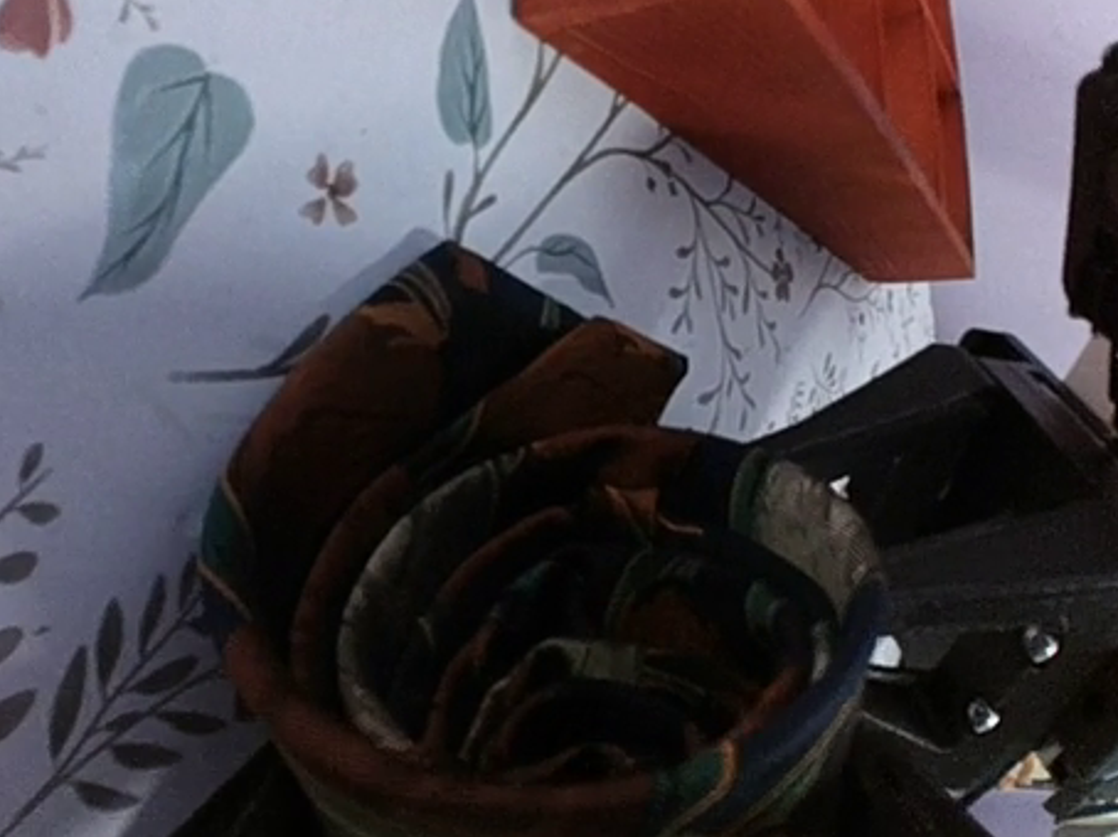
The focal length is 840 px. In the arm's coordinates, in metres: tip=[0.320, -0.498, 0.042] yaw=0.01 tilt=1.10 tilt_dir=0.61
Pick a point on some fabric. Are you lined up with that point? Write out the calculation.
Fabric: pixel (446, 628)
Spot straight below the gripper: (366, 715)
Error right in the image ≈ -0.013 m, after correcting for the viewing angle (in raw pixels, the point is right of the landing spot)
Error up in the image ≈ 0.021 m
Image right, in the arm's axes = (cos(yaw), sin(yaw)) = (cos(0.01), sin(0.01)) = (1.000, 0.010)
Image up, in the arm's axes = (-sin(yaw), cos(yaw)) = (-0.010, 1.000)
Move = error right × image right + error up × image up = -0.013 × (1.000, 0.010) + 0.021 × (-0.010, 1.000) = (-0.013, 0.021) m
Target = tip + move = (0.320, -0.498) + (-0.013, 0.021) = (0.307, -0.477) m
Length of the move = √((-0.013)² + 0.021²) = 0.025 m
Lined up (within 0.02 m)? 0.025 ≥ 0.02, so no
